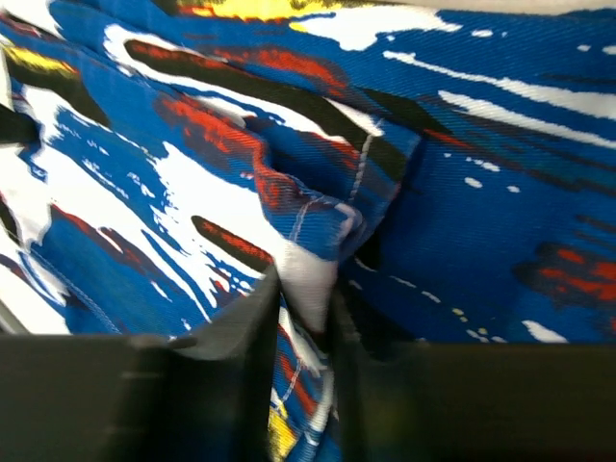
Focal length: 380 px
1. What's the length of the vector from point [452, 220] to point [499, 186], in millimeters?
16 millimeters
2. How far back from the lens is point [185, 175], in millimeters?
179 millimeters
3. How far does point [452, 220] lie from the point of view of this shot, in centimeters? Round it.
11 centimeters
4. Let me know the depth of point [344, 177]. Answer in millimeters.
132 millimeters
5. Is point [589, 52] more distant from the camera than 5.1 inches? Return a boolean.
false
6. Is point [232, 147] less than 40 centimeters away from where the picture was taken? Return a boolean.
true
